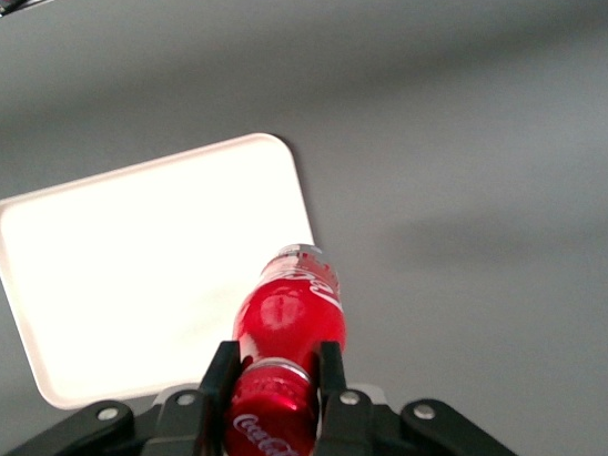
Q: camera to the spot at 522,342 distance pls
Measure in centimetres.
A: 47.6 centimetres
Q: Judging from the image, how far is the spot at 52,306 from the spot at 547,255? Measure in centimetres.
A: 56.5 centimetres
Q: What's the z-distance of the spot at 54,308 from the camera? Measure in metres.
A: 0.503 metres
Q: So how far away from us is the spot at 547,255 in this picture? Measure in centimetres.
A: 45.8 centimetres
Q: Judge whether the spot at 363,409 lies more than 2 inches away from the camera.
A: yes
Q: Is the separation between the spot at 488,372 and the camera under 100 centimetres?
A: yes
